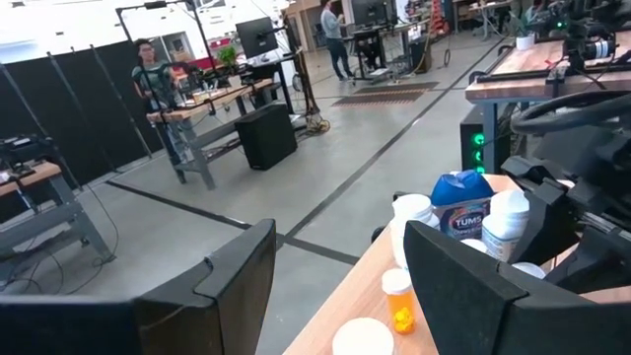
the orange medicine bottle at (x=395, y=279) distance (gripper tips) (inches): 8.1
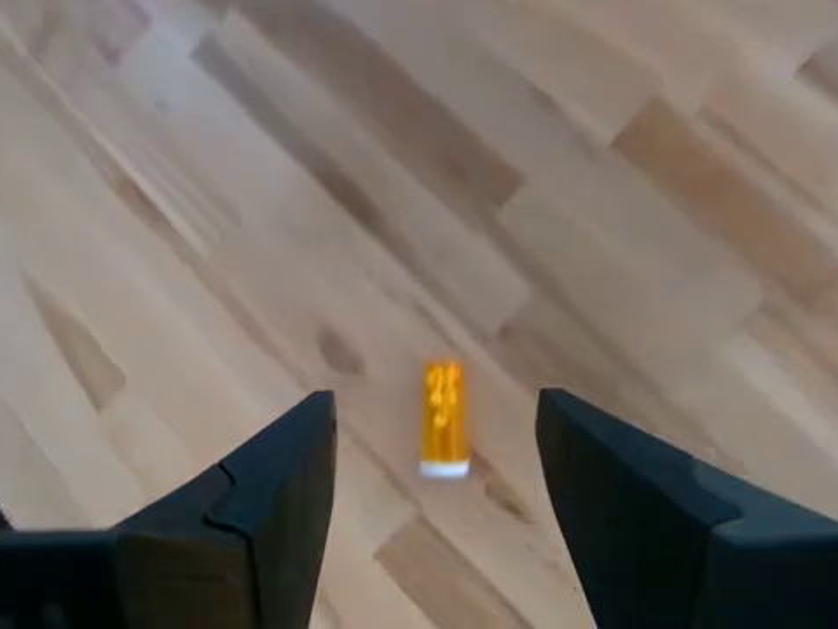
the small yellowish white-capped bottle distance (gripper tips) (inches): 8.6
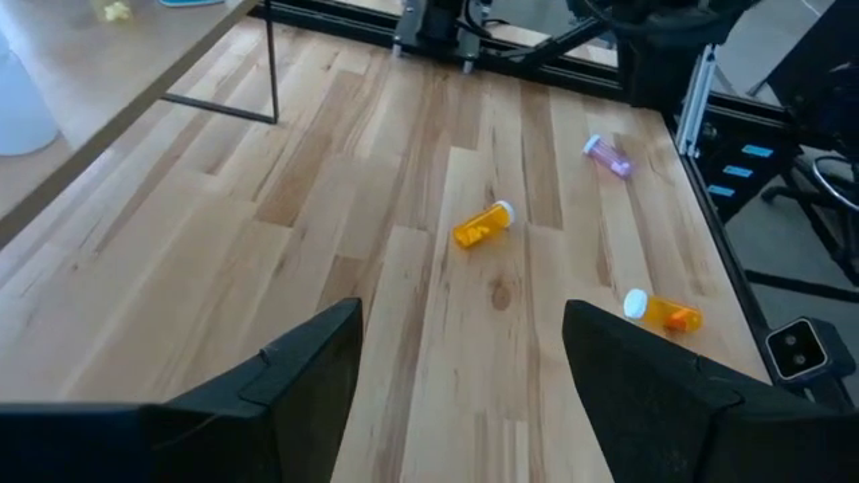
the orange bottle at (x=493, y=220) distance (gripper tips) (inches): 12.9
